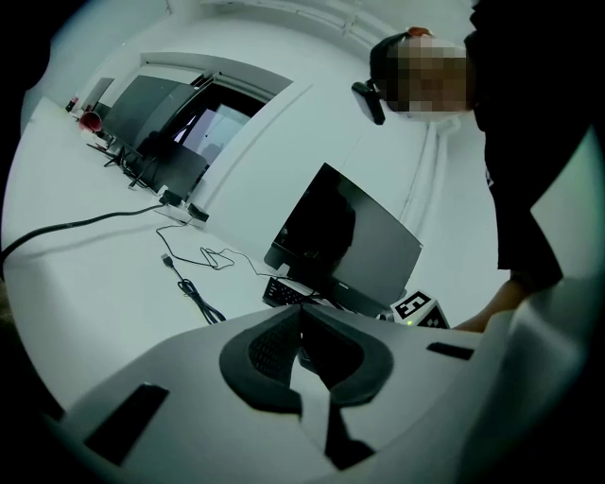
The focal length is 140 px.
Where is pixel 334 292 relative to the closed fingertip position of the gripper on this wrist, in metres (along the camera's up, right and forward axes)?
(-0.188, 0.139, 0.497)

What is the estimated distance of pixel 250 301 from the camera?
263 mm

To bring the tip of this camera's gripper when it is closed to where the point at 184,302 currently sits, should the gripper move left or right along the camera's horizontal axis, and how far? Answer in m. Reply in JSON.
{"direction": "left", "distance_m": 0.160}

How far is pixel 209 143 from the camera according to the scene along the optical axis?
77.5cm

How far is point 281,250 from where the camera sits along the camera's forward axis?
47.6cm

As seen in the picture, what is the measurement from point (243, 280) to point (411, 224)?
99.1 centimetres

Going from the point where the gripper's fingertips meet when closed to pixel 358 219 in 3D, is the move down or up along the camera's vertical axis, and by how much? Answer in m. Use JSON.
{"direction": "up", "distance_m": 0.126}

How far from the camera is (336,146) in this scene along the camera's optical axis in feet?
2.400

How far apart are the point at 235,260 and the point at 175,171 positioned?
1.620ft

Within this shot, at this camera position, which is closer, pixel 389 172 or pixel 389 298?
pixel 389 298

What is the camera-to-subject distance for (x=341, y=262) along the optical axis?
1.689 feet

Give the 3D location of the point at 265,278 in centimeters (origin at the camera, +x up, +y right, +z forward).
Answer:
(-12.9, -11.7, 44.6)

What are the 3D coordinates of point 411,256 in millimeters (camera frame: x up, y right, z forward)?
(-86, 524, 580)

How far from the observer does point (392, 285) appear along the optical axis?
0.563 m

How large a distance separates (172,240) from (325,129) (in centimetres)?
89.8

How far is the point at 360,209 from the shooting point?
0.524 metres

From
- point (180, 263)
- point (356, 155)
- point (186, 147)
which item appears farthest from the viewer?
point (356, 155)

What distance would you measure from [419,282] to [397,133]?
116.0 cm

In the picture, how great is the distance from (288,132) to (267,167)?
243 millimetres

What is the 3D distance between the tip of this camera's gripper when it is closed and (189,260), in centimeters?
27.5

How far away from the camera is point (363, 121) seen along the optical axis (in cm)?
76.8

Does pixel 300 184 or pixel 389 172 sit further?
pixel 389 172

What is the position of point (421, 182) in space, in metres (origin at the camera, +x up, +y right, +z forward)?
(0.392, 0.842, 0.795)

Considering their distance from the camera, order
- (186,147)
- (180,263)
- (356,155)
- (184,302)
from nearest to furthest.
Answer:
1. (184,302)
2. (180,263)
3. (186,147)
4. (356,155)

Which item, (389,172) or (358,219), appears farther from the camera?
(389,172)

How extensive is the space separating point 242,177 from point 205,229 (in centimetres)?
29.9

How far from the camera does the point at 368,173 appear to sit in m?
0.782
